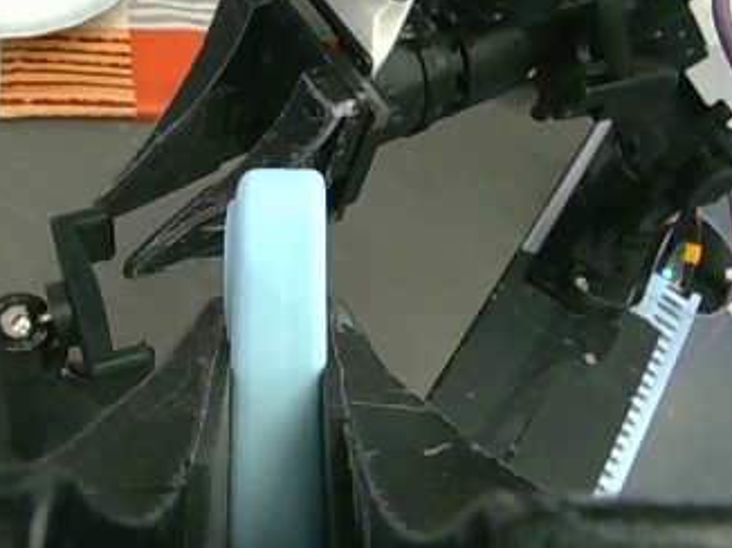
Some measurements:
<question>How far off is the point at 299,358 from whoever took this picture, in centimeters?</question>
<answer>10.8</answer>
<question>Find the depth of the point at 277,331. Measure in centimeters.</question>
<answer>10.9</answer>
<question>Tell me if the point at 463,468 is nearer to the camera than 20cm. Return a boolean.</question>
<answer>true</answer>
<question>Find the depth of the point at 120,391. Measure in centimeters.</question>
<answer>32.9</answer>
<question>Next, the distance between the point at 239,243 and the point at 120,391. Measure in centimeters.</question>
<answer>23.4</answer>
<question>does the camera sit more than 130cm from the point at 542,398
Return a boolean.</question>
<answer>false</answer>
